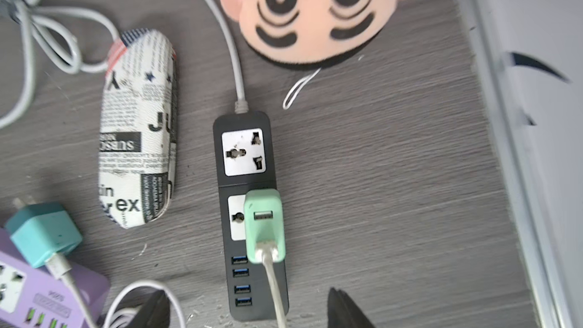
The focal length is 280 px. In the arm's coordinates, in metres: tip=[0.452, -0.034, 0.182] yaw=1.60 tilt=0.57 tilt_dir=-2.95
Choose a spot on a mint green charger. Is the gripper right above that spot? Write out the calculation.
Mint green charger: at (260, 232)
Where the gripper would land: (268, 243)
Error right in the picture ≈ -0.005 m
Error up in the picture ≈ 0.005 m
Picture right, in the arm's axes = (cos(yaw), sin(yaw)) = (cos(1.60), sin(1.60)) = (-0.029, 1.000)
Picture up, in the arm's axes = (-sin(yaw), cos(yaw)) = (-1.000, -0.029)
Move = error right · picture right + error up · picture up = -0.005 · (-0.029, 1.000) + 0.005 · (-1.000, -0.029) = (-0.005, -0.005) m
Goal = tip + move = (0.452, -0.034) + (-0.005, -0.005) = (0.447, -0.039) m
Distance to move = √((-0.005)² + (-0.005)²) = 0.007 m
Lined up (within 0.02 m)? 0.007 < 0.02, so yes
